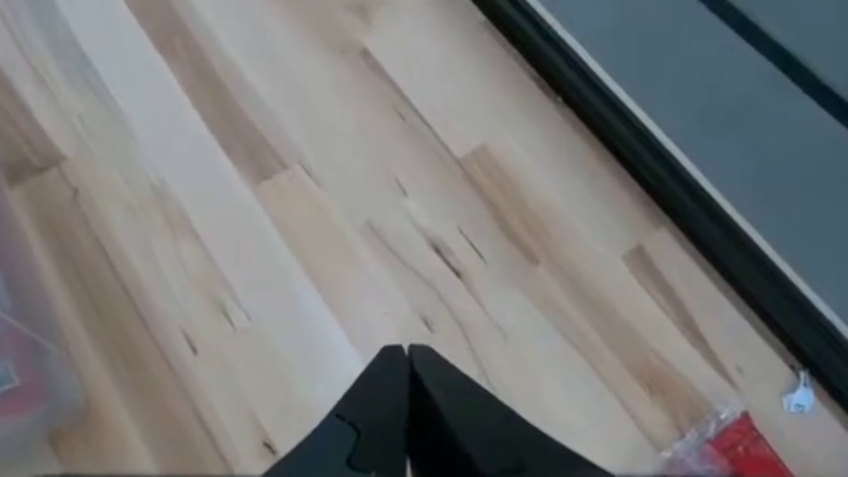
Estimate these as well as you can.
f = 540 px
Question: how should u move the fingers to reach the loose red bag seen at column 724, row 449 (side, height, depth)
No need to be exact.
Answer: right 200 mm; down 146 mm; forward 154 mm

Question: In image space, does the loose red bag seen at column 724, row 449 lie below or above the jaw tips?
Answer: below

